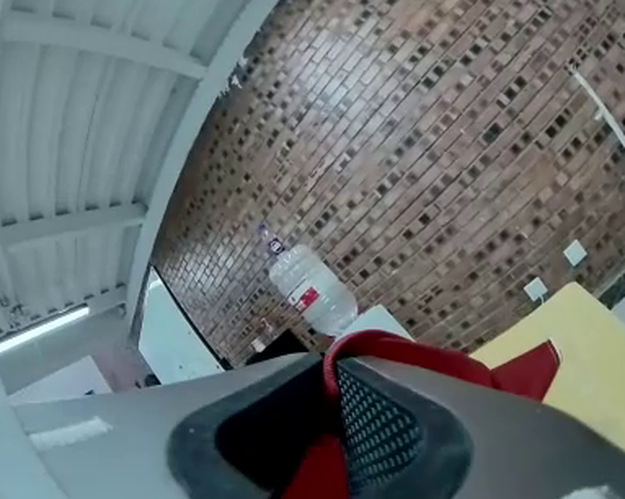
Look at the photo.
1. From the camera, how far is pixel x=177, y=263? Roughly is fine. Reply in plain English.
I'd say 2.1 m.
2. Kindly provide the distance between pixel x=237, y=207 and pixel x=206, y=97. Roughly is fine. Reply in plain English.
Close to 0.8 m.
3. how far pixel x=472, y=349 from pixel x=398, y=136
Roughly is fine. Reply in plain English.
Estimated: 1.1 m.
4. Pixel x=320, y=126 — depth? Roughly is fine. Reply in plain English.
The depth is 1.2 m.
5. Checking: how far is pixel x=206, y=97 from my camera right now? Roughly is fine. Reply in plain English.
Its depth is about 1.5 m.
